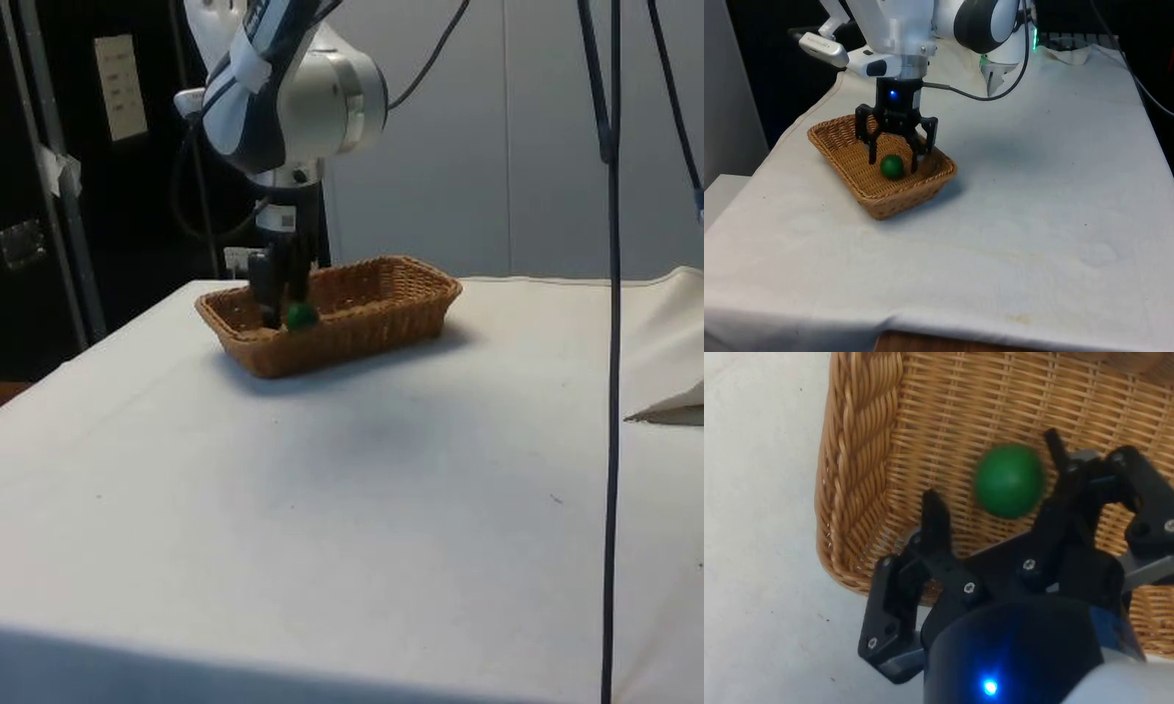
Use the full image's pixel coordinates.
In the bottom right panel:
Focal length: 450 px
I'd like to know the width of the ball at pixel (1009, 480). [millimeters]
I'd estimate 43 millimeters.
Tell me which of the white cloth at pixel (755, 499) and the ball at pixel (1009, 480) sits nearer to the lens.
It looks like the ball is nearer.
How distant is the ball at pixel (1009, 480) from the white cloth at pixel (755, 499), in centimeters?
Around 17.7 centimeters, point to point.
